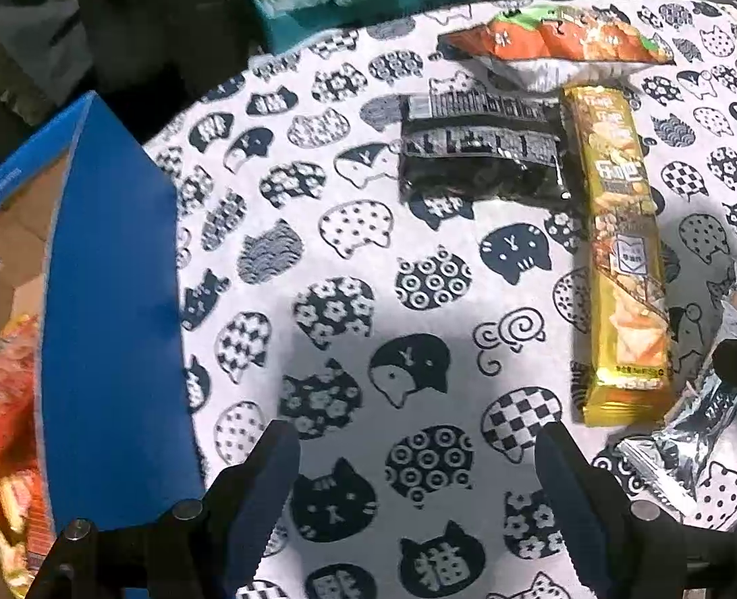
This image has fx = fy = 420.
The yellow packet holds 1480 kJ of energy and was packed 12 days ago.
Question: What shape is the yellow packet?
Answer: Long, narrow rectangle

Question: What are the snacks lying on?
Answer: They are on a white cloth printed with black cat designs.

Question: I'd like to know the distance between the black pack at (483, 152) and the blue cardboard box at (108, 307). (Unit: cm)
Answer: 21 centimeters

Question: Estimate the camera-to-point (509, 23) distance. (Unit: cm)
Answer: 22 centimeters

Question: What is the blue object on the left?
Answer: It is an open cardboard box with packets inside.

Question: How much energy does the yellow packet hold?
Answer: 1480 kJ

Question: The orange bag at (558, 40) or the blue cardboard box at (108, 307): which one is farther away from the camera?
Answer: The orange bag

